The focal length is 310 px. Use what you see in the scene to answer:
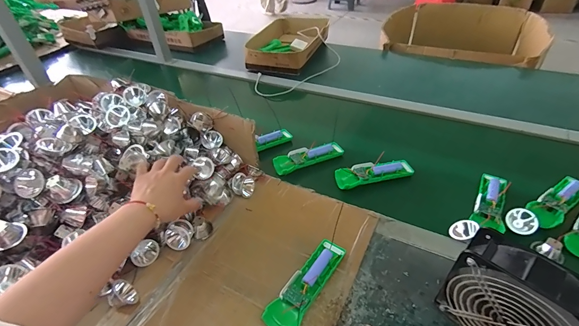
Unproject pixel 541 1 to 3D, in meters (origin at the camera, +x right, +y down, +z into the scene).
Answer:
(1.657, -1.065, 2.043)

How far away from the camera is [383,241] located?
0.526m

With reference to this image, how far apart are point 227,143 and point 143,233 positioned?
0.288 meters

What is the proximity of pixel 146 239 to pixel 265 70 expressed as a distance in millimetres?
690

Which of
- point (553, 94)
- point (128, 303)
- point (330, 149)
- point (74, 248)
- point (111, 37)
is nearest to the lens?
point (74, 248)

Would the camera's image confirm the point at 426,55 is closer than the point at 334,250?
No

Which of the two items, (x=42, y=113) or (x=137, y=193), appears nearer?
(x=137, y=193)

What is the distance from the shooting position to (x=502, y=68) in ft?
3.005

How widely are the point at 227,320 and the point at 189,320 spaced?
54mm

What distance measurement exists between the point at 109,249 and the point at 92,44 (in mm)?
1148

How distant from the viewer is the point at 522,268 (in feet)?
1.088

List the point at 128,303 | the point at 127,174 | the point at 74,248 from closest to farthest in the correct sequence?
the point at 74,248 → the point at 128,303 → the point at 127,174

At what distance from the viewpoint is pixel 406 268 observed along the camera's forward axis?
1.601 feet

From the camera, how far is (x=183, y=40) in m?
1.120

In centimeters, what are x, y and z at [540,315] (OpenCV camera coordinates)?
(26.2, 15.9, 32.2)

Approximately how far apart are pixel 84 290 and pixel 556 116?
0.972 m

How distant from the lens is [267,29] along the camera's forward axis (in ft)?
3.786

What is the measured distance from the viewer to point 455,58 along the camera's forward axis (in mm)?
978

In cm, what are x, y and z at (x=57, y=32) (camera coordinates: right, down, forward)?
(-95.8, -53.6, 125.5)

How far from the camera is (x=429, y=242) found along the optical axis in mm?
512

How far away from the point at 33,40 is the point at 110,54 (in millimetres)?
255

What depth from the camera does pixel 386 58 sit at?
106.1cm

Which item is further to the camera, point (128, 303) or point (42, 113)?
point (42, 113)
